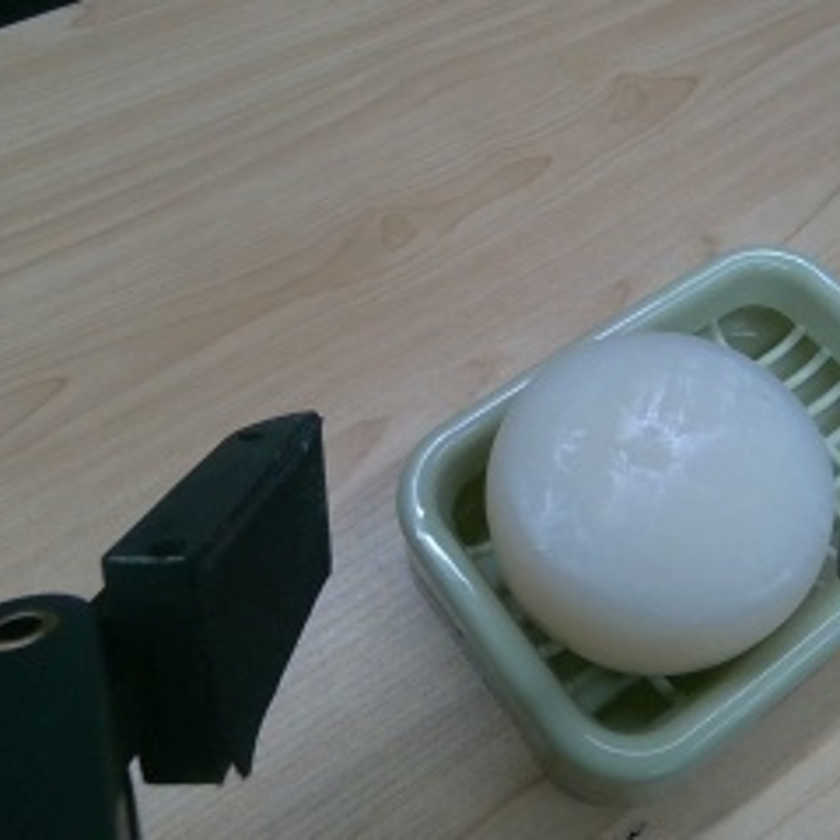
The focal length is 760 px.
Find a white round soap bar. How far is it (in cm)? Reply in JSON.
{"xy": [656, 481], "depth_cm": 13.6}
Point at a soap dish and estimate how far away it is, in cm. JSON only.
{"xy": [621, 729], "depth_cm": 14.5}
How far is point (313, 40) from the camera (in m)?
0.285
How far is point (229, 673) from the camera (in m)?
0.071
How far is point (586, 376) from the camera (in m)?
0.147
